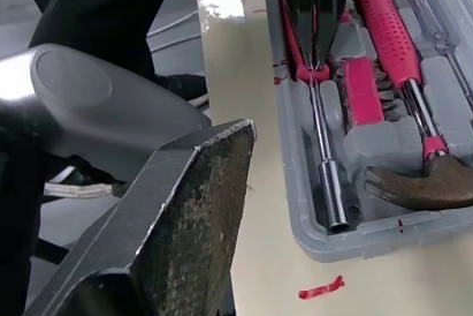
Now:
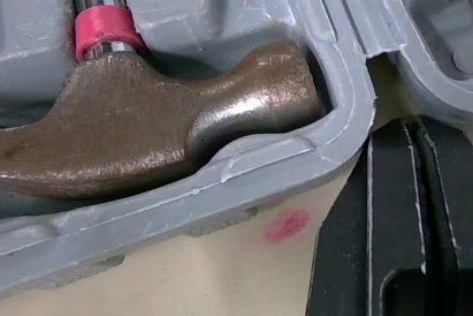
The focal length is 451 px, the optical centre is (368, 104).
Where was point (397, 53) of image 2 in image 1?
out of view
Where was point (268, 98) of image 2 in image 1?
out of view
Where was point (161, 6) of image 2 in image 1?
[458, 138]
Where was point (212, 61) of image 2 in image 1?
out of view
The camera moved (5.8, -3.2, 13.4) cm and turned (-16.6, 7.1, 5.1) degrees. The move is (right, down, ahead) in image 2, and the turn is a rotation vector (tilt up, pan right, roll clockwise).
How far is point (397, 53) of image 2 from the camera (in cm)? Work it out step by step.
Same point in image 1: out of view, so can't triangulate
Estimated depth ≈ 8.6 cm
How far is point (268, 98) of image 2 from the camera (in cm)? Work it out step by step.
Same point in image 1: out of view, so can't triangulate
Estimated depth ≈ 8.1 cm
